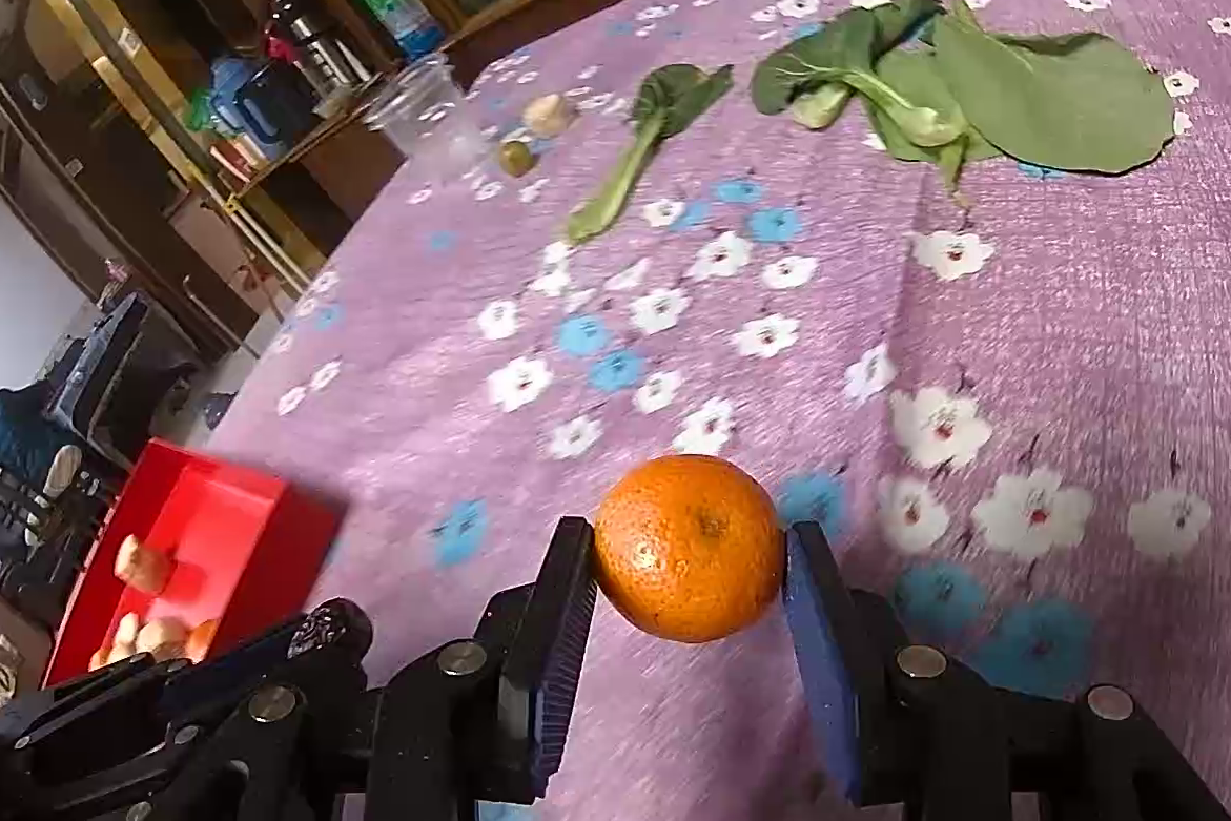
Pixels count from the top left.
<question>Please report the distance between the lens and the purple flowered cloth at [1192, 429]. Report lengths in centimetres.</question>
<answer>12.1 centimetres</answer>
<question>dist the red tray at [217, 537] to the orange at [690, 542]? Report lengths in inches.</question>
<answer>12.7 inches</answer>
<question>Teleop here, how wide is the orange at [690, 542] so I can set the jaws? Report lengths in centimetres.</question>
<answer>3.4 centimetres</answer>
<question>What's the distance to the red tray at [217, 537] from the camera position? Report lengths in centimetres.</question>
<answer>28.4 centimetres</answer>
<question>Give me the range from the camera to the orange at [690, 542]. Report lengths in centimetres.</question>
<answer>10.8 centimetres</answer>
